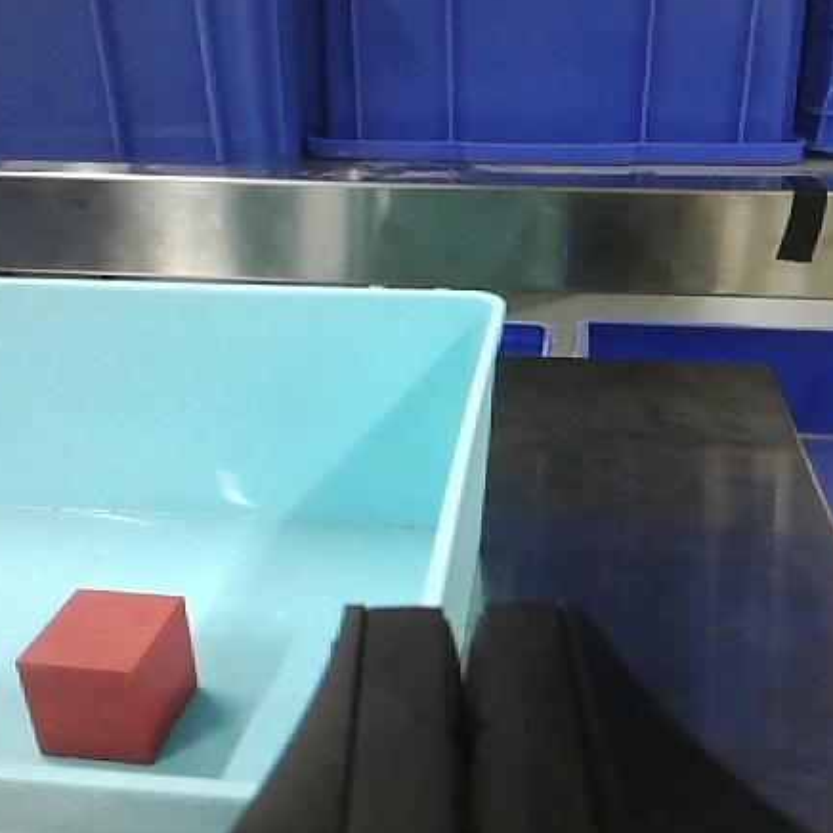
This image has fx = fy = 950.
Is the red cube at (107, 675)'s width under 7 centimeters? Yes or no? Yes.
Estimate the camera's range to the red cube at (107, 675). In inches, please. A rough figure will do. Approx. 10 inches.
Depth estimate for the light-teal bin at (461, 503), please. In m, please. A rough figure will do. Approx. 0.23 meters.
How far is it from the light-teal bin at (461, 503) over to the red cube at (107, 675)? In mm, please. Approx. 105 millimeters.
